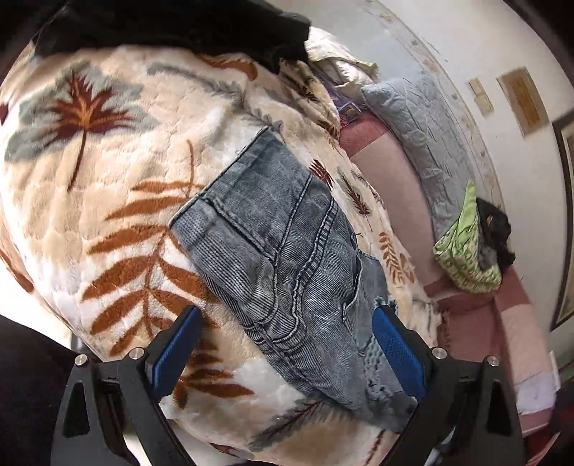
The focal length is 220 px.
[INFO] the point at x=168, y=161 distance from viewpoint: 13.5cm
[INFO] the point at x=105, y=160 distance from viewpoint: 9.9cm
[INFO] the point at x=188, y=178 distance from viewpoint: 14.3cm
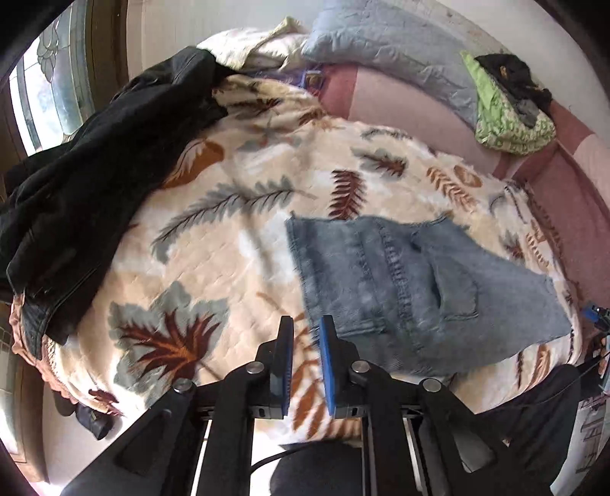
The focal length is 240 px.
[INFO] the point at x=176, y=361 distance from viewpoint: 17.6cm
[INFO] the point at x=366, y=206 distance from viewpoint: 34.3cm
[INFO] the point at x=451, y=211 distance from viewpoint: 40.0cm
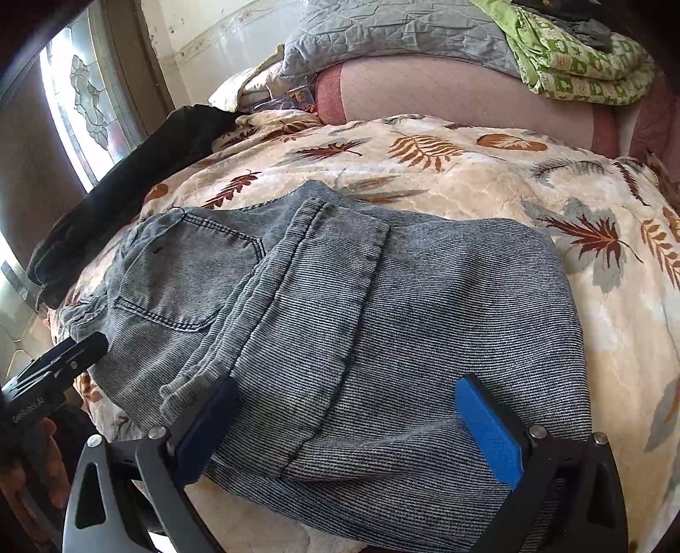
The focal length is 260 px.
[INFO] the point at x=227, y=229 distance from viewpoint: 20.8cm
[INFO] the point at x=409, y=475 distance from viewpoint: 8.2cm
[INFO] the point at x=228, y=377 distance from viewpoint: 10.1cm
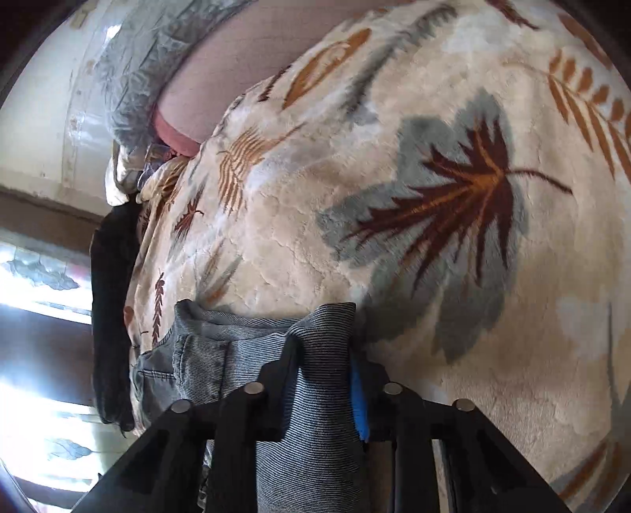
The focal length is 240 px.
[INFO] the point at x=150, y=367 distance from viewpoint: 25.6cm
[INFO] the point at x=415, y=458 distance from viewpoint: 4.8cm
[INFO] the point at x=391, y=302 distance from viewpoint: 11.8cm
